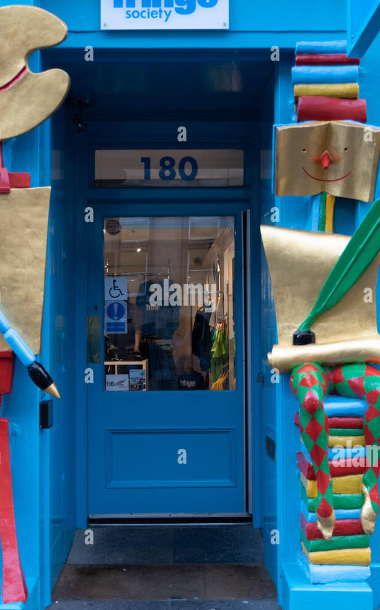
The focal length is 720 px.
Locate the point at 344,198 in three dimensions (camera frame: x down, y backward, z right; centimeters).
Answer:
(-61, -417, 89)

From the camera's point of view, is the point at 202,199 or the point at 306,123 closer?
the point at 306,123

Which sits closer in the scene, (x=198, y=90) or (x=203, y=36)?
(x=203, y=36)

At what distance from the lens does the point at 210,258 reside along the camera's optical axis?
5.79 m

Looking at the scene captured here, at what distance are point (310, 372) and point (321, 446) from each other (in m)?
0.39

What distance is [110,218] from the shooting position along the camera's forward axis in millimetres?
5773

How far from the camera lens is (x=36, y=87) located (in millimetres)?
3832

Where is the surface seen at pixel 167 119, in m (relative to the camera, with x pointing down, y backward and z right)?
(-1.44, -5.64, -0.18)

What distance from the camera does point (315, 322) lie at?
393cm

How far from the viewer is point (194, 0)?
423 cm

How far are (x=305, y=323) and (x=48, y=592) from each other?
2.23m

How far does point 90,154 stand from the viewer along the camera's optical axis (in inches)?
223

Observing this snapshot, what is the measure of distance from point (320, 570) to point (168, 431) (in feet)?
6.82

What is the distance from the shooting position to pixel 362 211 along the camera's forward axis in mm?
4148

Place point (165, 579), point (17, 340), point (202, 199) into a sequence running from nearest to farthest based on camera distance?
point (17, 340)
point (165, 579)
point (202, 199)

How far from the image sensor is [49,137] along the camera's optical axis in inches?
170

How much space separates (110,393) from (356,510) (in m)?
2.43

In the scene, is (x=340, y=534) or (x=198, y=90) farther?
(x=198, y=90)

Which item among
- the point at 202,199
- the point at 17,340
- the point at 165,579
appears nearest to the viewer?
the point at 17,340

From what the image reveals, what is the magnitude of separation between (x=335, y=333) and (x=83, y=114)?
112 inches

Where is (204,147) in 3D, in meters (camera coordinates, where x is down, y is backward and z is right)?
(-1.24, -5.70, 0.11)

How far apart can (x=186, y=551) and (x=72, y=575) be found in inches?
33.8

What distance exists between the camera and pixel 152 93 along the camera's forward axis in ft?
17.1
